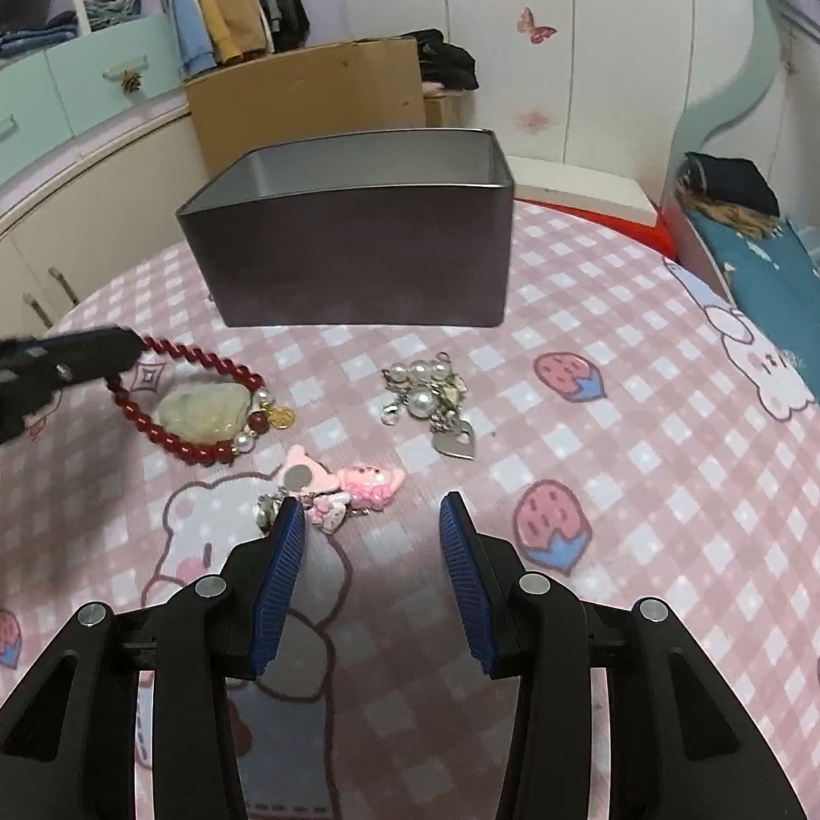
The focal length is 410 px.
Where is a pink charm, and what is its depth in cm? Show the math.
Pixel: (369, 486)
Edge pixels: (340, 485), (398, 489)
Apparent size = sqrt((398 - 340)**2 + (489 - 485)**2) = 58 px
Physical size ~ 2.0 cm
Distance = focal length * physical size / apparent size = 410 * 2.0 / 58 = 14.1 cm
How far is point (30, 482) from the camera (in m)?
0.160
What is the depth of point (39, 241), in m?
0.502
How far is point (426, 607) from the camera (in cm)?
11.2
